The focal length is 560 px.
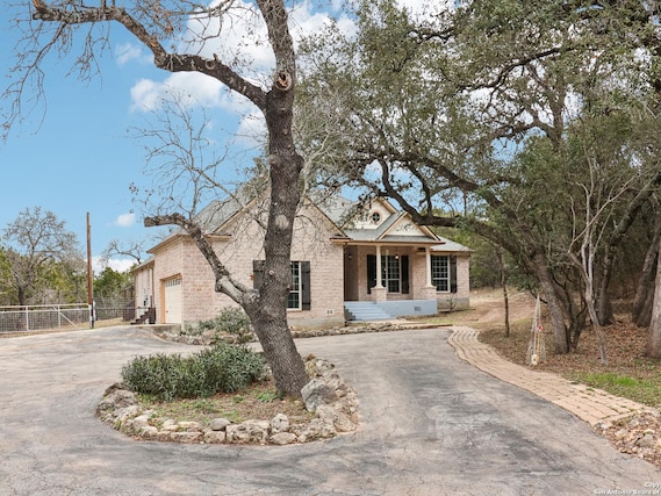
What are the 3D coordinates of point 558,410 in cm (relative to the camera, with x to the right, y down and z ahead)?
(295, 210, 726)

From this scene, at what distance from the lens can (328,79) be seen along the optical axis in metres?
12.5

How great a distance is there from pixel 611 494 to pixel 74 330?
21.8 meters

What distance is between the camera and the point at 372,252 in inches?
1002

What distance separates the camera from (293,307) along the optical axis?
21.0 metres

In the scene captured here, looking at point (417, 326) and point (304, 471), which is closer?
point (304, 471)

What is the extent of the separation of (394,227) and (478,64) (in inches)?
569

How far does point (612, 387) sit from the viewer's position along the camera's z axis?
28.1 feet

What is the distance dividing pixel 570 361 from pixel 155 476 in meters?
8.97

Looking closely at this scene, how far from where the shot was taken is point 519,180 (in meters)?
11.7

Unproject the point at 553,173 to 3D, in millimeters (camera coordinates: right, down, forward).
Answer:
(4324, -1442, 10874)

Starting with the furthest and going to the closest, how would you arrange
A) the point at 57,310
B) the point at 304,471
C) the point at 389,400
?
the point at 57,310, the point at 389,400, the point at 304,471

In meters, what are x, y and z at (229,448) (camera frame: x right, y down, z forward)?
(-1.11, 2.20, 6.09)

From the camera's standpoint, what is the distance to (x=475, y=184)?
12333 millimetres

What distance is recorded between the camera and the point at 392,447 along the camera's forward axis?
235 inches

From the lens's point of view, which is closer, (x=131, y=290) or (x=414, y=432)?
(x=414, y=432)

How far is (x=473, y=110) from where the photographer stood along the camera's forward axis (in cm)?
1316

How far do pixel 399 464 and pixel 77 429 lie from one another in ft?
13.7

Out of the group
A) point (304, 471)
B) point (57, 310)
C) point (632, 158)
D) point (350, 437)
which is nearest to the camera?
point (304, 471)

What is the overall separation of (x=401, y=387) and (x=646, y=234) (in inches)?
503

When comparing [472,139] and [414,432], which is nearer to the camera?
[414,432]

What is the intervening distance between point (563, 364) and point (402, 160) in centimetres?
547

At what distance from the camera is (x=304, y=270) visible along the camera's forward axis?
69.3 feet
